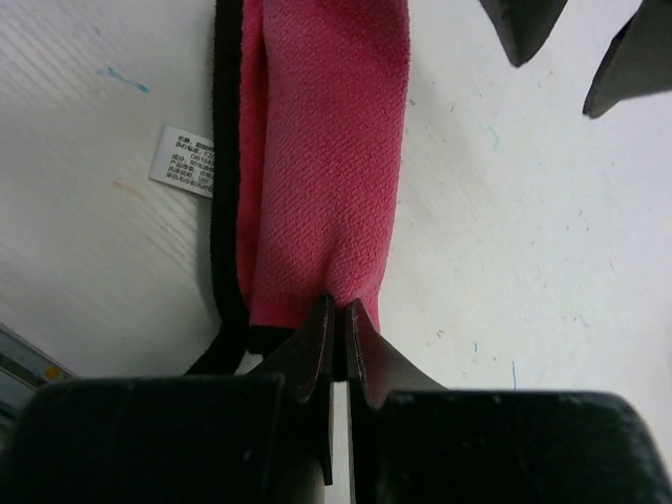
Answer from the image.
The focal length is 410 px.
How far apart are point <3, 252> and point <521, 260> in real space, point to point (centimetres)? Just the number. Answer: 25.7
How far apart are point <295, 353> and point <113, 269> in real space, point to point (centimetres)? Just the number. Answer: 8.4
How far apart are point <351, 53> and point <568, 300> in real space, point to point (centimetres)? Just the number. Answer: 24.2
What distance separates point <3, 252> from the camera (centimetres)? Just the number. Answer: 12.5
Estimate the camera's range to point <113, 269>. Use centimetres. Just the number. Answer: 14.1
